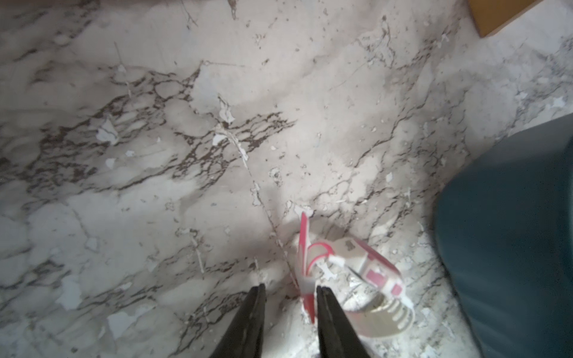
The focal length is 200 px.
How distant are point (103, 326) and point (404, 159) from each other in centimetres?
18.1

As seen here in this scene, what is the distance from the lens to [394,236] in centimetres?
12.8

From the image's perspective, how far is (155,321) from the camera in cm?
9.0

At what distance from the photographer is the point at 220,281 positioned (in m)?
0.10

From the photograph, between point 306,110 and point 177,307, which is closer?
point 177,307

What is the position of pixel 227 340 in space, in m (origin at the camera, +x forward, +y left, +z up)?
(0.064, 0.020, -0.047)

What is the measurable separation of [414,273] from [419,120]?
9.8cm

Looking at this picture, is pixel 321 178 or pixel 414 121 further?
pixel 414 121

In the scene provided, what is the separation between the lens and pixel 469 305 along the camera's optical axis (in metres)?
0.12

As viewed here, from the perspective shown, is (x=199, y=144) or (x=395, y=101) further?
(x=395, y=101)

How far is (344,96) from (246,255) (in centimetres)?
10.8

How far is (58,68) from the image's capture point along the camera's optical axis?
9.1 cm

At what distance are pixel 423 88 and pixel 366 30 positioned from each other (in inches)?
2.26

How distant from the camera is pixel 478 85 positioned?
165 millimetres

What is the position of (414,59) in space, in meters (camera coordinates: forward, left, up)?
(0.149, -0.092, 0.085)

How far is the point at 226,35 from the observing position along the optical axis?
0.11 metres

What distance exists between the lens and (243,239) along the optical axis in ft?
0.34
